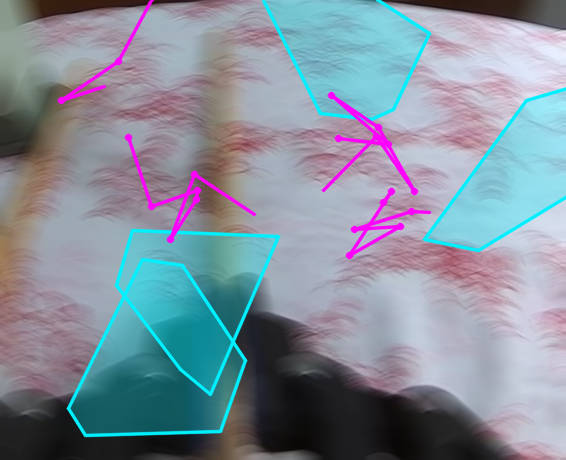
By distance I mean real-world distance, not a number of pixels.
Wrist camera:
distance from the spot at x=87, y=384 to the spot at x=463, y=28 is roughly 34.4 cm
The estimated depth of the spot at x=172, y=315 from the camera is 12.4 cm.
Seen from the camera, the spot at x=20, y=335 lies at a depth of 11.1 cm.
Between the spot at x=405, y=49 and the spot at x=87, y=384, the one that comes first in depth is the spot at x=87, y=384.
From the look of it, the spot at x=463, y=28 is 27.4 cm from the camera.
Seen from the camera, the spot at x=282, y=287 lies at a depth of 13.4 cm.
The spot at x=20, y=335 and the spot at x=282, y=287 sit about 9.3 cm from each other.
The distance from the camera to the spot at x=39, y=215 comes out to 14.1 cm.
